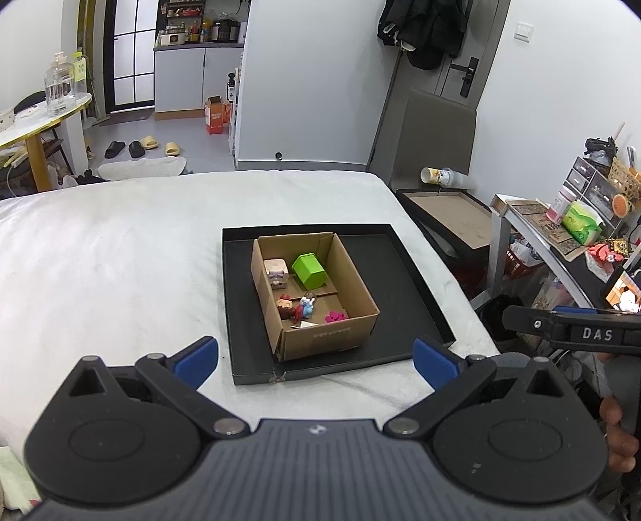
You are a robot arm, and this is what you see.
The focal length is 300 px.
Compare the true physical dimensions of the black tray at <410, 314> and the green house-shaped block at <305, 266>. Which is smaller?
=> The green house-shaped block
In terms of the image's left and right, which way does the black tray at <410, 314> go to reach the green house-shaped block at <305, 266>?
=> Left
